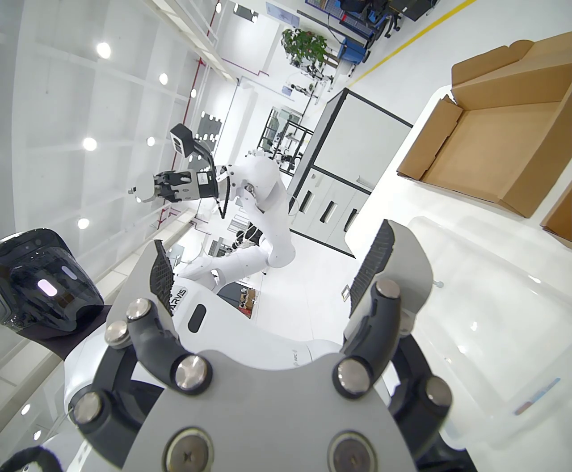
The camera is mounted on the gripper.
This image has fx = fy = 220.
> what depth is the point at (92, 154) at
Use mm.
3321
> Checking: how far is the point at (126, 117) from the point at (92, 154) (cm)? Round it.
90
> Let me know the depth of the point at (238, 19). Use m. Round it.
4.68
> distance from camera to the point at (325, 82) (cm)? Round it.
493
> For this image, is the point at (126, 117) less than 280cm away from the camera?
no
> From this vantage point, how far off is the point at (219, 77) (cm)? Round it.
538
